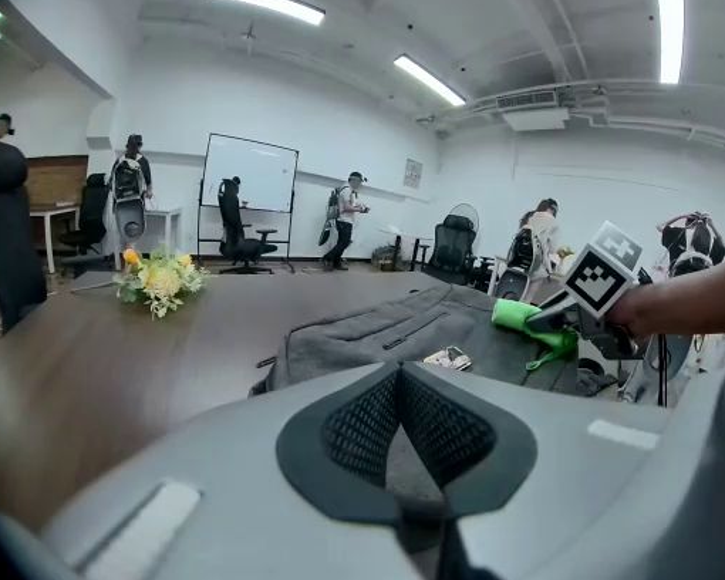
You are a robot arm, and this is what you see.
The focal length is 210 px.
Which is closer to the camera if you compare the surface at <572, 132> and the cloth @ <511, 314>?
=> Going with the cloth @ <511, 314>.
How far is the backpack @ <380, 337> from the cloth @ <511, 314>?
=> Roughly 22.1cm in a straight line.
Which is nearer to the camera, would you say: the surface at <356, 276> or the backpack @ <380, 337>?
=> The backpack @ <380, 337> is closest.
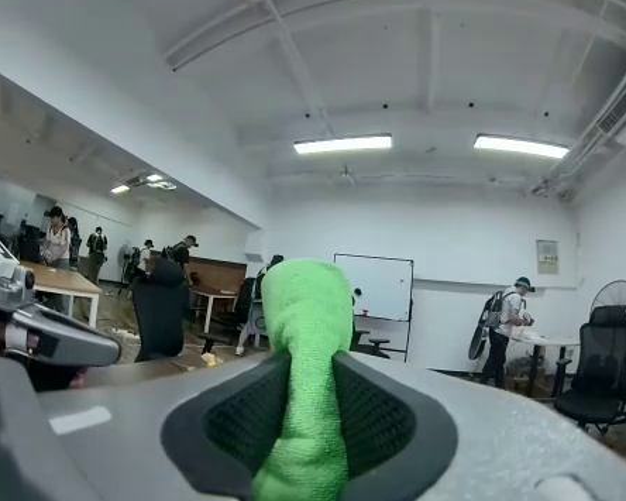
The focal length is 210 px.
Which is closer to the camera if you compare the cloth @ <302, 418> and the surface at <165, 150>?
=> Going with the cloth @ <302, 418>.
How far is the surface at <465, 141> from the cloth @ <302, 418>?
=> Roughly 337.0cm in a straight line.
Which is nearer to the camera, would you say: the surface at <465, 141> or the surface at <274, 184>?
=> The surface at <465, 141> is closest.
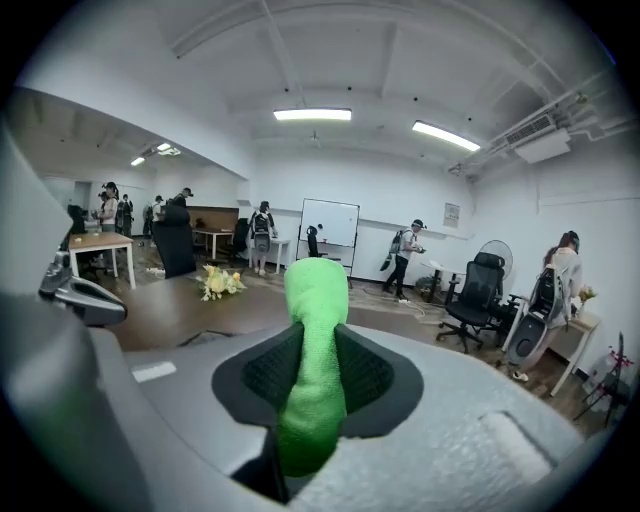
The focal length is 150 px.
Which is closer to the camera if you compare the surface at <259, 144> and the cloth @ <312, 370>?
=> Going with the cloth @ <312, 370>.
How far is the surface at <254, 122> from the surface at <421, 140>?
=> Roughly 341.9cm in a straight line.
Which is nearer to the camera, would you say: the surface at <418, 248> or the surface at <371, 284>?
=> The surface at <418, 248> is closest.
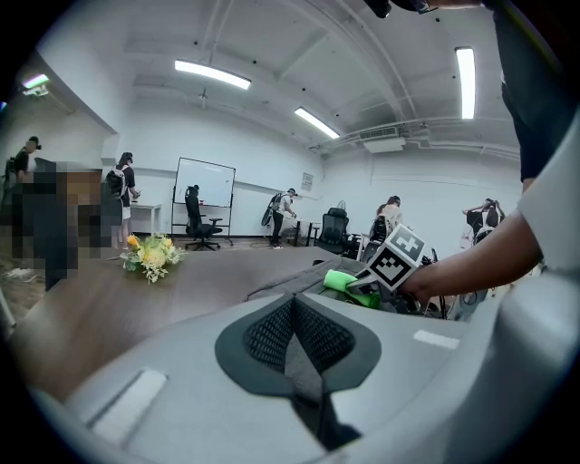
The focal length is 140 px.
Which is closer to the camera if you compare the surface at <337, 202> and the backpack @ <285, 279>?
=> Going with the backpack @ <285, 279>.
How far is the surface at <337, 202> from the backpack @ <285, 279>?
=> Roughly 402.1cm in a straight line.
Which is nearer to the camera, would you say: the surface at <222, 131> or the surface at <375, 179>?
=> The surface at <222, 131> is closest.
